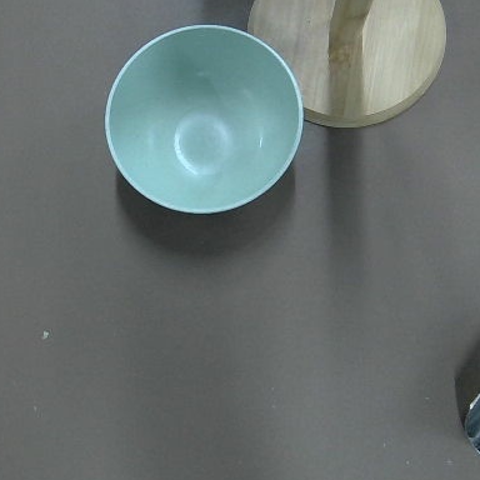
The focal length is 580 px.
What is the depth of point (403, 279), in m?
0.418
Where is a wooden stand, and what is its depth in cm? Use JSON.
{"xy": [349, 13], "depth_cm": 39.7}
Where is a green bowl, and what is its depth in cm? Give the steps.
Location: (205, 113)
Edges: (135, 188), (273, 50)
Size in pixels = sqrt((273 - 135)**2 + (188 - 50)**2) = 195 px
Real size ~ 13.4 cm
Distance from the camera = focal length * real size / size in pixels = 580 * 13.4 / 195 = 39.9 cm
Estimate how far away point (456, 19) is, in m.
0.453
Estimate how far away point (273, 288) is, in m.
0.424
